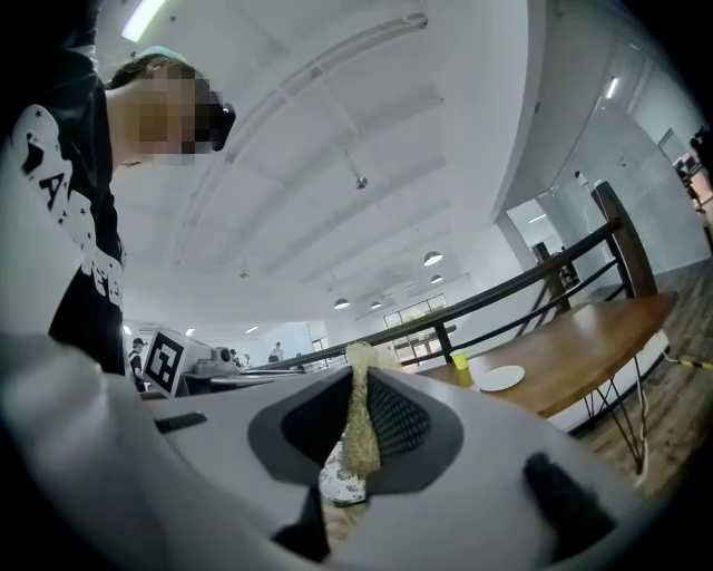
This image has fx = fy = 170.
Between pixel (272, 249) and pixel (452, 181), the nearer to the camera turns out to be pixel (452, 181).
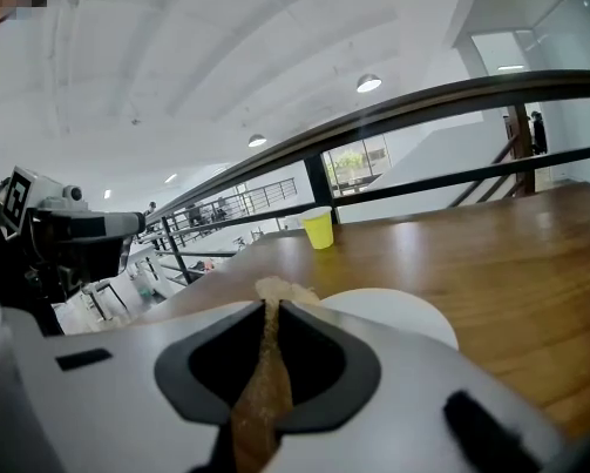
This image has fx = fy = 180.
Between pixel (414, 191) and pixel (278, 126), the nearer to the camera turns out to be pixel (414, 191).
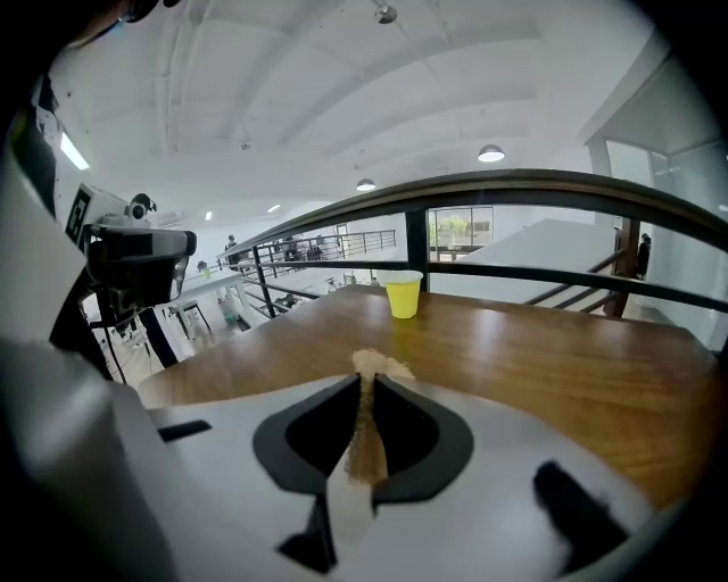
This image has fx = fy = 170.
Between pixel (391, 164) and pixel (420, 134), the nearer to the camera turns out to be pixel (420, 134).
